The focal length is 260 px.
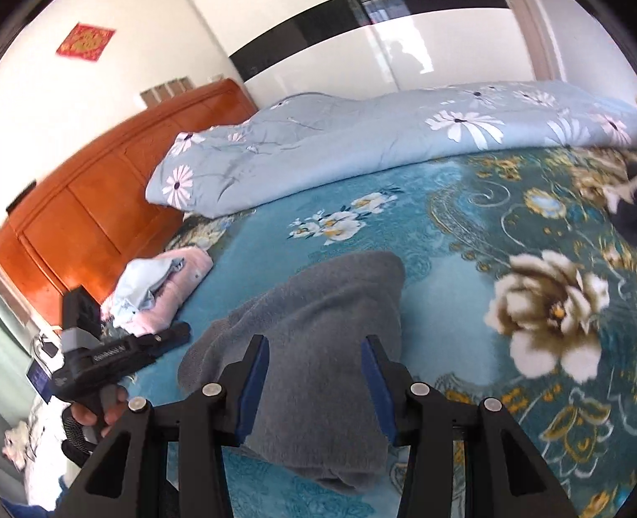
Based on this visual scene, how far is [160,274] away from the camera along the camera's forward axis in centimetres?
45.3

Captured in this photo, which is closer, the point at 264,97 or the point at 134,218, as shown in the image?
the point at 134,218

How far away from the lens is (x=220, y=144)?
91.0 centimetres

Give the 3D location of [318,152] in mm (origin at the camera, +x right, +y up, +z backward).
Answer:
(2, 320, -717)

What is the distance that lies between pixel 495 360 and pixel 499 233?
0.598ft

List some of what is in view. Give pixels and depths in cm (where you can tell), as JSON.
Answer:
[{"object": "grey sweater", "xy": [314, 322]}, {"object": "teal floral blanket", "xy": [459, 289], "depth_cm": 25.0}]

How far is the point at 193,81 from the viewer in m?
1.27

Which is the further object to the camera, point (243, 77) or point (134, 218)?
point (243, 77)

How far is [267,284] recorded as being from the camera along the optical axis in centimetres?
42.5

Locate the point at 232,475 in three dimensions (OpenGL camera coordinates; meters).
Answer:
(-0.091, -0.227, -0.185)

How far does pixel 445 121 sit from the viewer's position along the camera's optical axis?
50.6 cm

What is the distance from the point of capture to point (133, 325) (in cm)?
47.4

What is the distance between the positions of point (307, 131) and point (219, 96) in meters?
0.79

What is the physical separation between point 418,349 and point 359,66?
180.8cm

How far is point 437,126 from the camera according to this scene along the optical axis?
49.6 cm

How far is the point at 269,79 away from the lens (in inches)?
62.28

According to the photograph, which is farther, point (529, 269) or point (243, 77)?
point (243, 77)

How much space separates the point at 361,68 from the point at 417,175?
143.0cm
